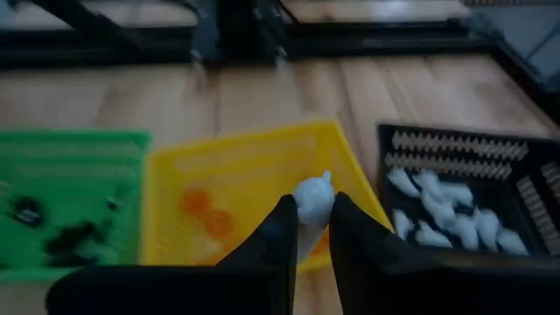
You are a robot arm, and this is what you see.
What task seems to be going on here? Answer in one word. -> Sorting
In this image, which is closer: pixel (311,107) or pixel (114,284)? -> Pixel (114,284).
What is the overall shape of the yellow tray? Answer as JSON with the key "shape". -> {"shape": "rectangular"}
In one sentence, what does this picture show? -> A dark gripper holds a small white object above a wooden surface, with a green, a yellow and a black tray holding small items.
Could you check which is nearer to the camera, pixel (44,221) or the tiny white trinket at pixel (312,200)? -> The tiny white trinket at pixel (312,200).
